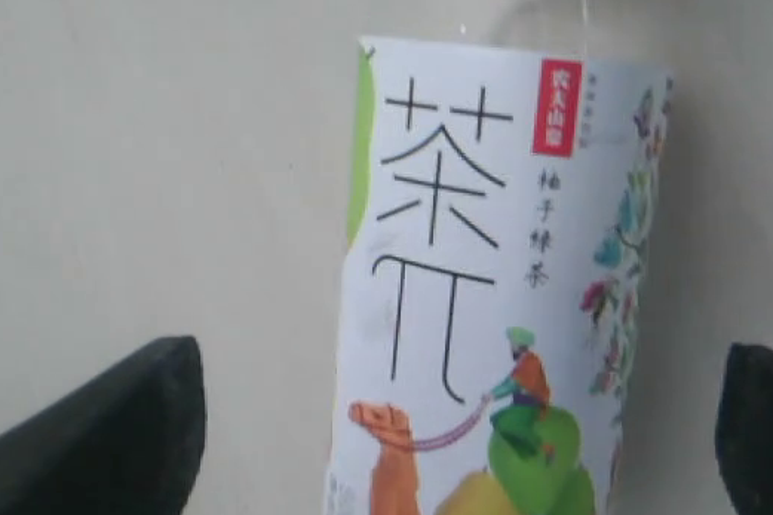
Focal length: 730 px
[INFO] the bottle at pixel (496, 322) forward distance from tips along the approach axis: 17mm.
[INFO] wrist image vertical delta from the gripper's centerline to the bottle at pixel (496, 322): Up 3mm.
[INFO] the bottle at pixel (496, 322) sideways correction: Right 4mm.
